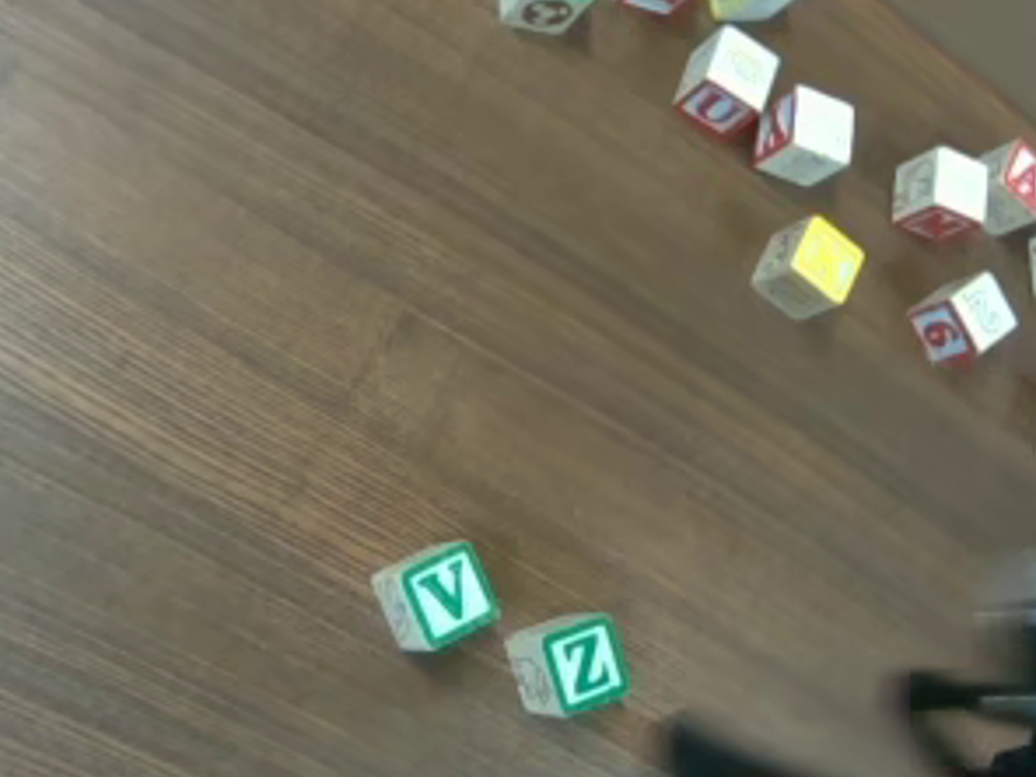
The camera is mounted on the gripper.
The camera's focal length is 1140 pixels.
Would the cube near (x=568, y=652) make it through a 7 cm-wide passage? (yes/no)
yes

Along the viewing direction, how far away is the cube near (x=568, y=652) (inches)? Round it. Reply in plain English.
The camera sees the cube near (x=568, y=652) at a depth of 16 in.

